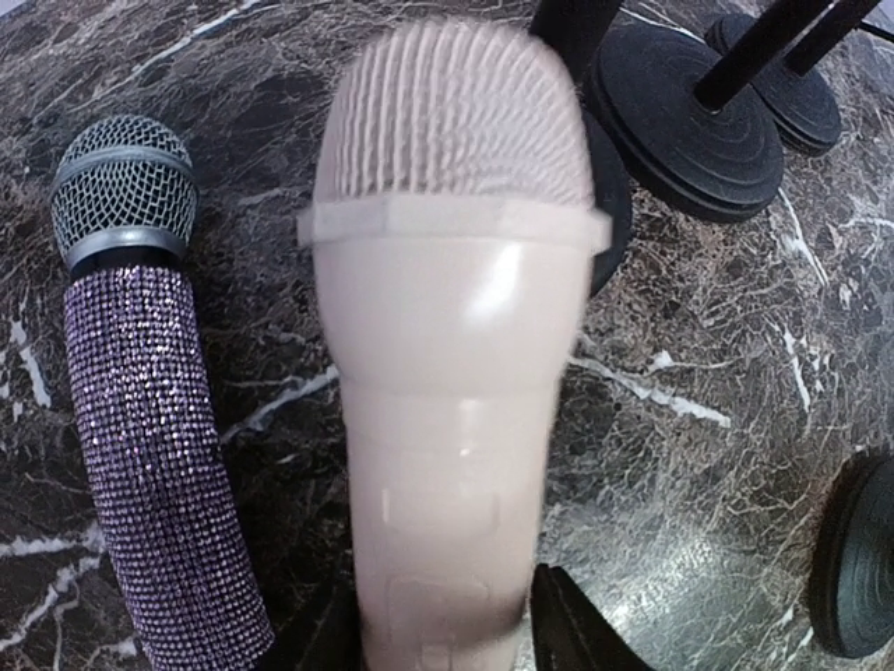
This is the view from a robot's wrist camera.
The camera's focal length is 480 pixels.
Question: If a spotlight sweeping sideways lit the pale microphone at column 454, row 231 first and then the glittery purple microphone at column 126, row 196, which way was it moving, left or right?
Answer: left

Question: If some code reports x(the pale microphone at column 454, row 231) > x(the glittery purple microphone at column 126, row 196) for this photo, which way across the image, right or left, does its x-axis run?
Answer: right

Question: After a horizontal flip (left swapped with right), which half of the image would the part of the short stand at column 693, row 133 be in, left or right?
Answer: left

